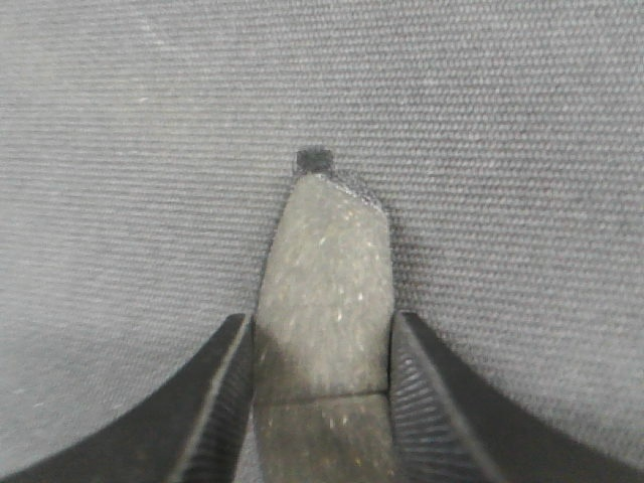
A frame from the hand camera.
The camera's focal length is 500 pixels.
Q: camera to point (x=501, y=405) distance pls
A) 220 mm
B) 47 mm
C) 78 mm
D) 131 mm
A: C
Q: camera to point (x=216, y=237) distance pls
A) 101 mm
B) 158 mm
A: B
Q: camera to point (x=61, y=23) distance pls
A) 121 mm
B) 279 mm
C) 184 mm
A: C
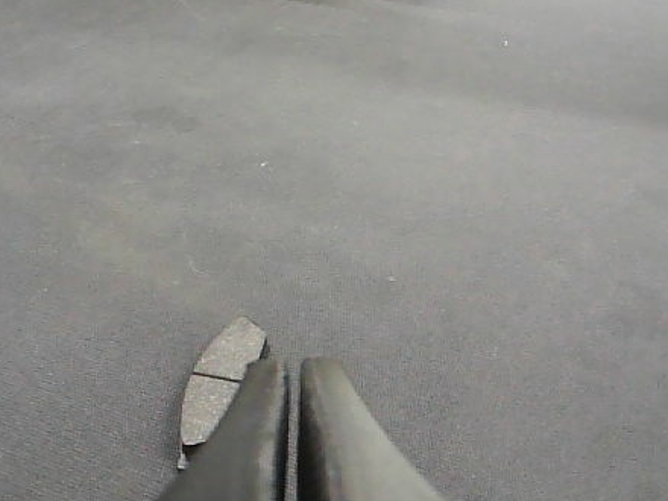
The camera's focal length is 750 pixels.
Q: camera to point (x=176, y=286) distance pls
A) 511 mm
B) 118 mm
C) 245 mm
D) 56 mm
A: A
Q: camera to point (x=117, y=134) distance pls
A) 674 mm
B) 1293 mm
A: A
Q: camera to point (x=397, y=211) distance pls
A) 2062 mm
B) 1116 mm
C) 327 mm
D) 604 mm
A: D
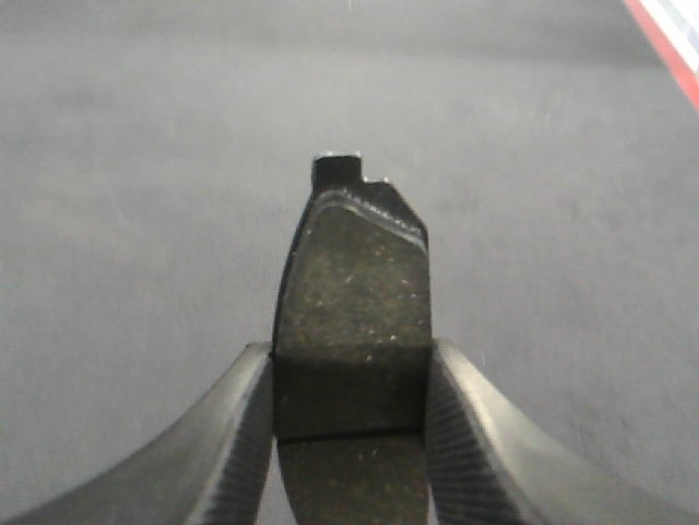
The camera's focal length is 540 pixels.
Q: camera to point (x=101, y=162) distance pls
A) 280 mm
B) 73 mm
C) 143 mm
D) 550 mm
A: D
Q: camera to point (x=352, y=273) distance pls
A) 219 mm
B) 115 mm
A: B
Q: camera to point (x=654, y=233) distance pls
A) 861 mm
B) 2620 mm
C) 494 mm
D) 1502 mm
A: C
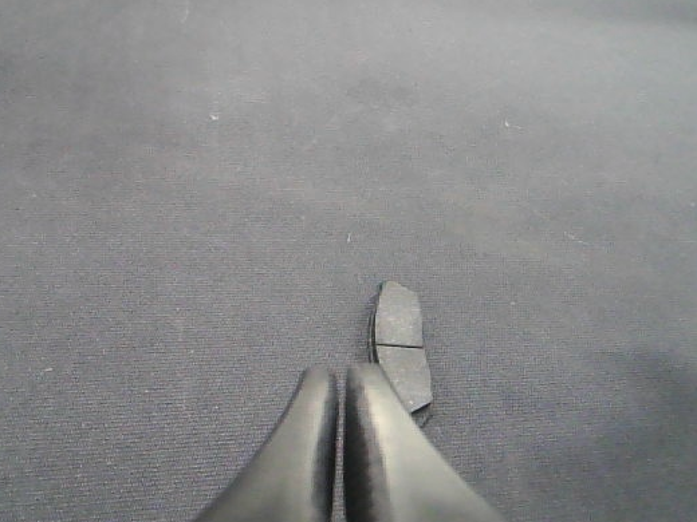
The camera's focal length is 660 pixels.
Q: camera to point (x=284, y=358) distance pls
A) 414 mm
B) 220 mm
A: A
Q: camera to point (x=689, y=497) distance pls
A) 260 mm
B) 403 mm
A: B
Q: camera to point (x=591, y=143) distance pls
A) 636 mm
B) 1261 mm
A: A
